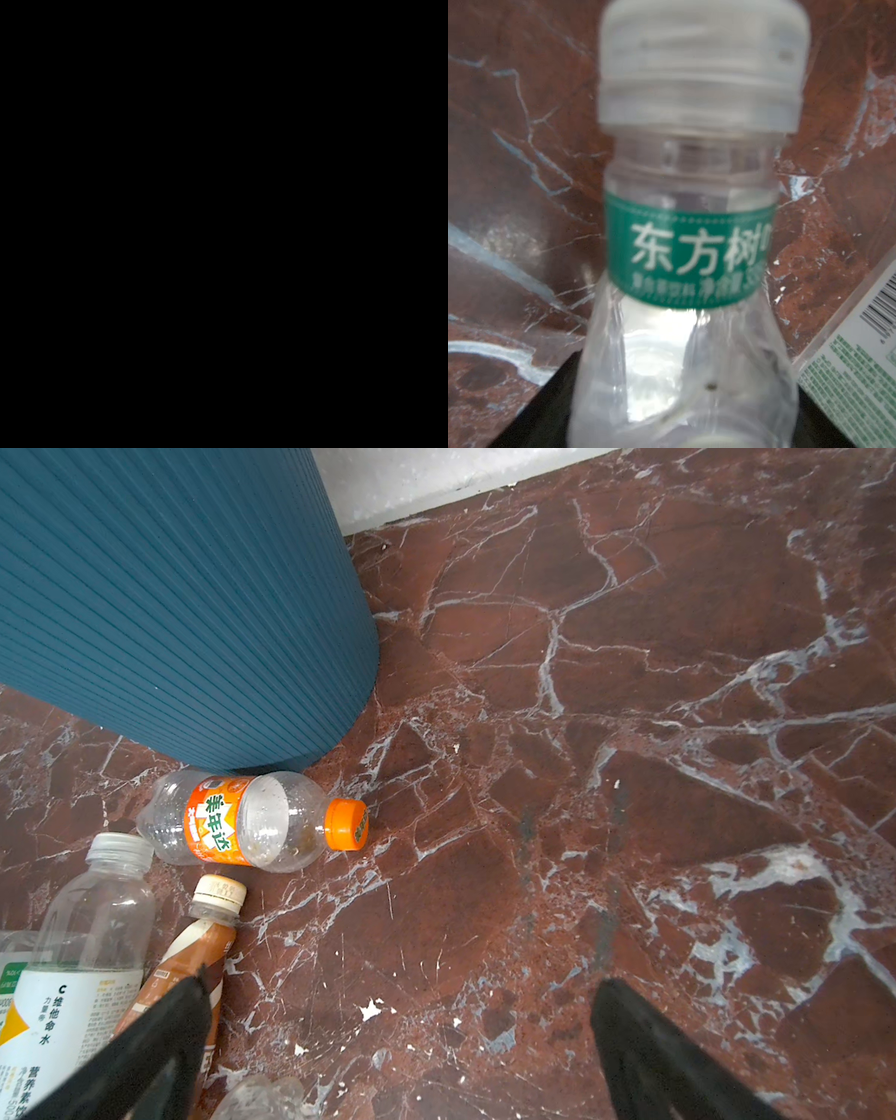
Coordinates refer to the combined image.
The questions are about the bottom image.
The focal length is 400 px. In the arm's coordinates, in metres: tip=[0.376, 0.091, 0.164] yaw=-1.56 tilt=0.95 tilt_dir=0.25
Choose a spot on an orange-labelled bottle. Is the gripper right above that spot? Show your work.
Orange-labelled bottle: pixel (248, 822)
Going straight down, the gripper lands at: (478, 980)
Gap right in the picture ≈ -0.123 m
Gap up in the picture ≈ 0.083 m
Picture right, in the arm's axes = (cos(yaw), sin(yaw)) = (cos(-1.56), sin(-1.56)) = (0.011, -1.000)
Picture up, in the arm's axes = (-sin(yaw), cos(yaw)) = (1.000, 0.011)
Move = gap right × picture right + gap up × picture up = -0.123 × (0.011, -1.000) + 0.083 × (1.000, 0.011) = (0.082, 0.124) m
New position = tip + move = (0.376, 0.091) + (0.082, 0.124) = (0.458, 0.215) m
Length of the move = √(0.082² + 0.124²) = 0.149 m
Lined up (within 0.02 m)? 0.149 ≥ 0.02, so no
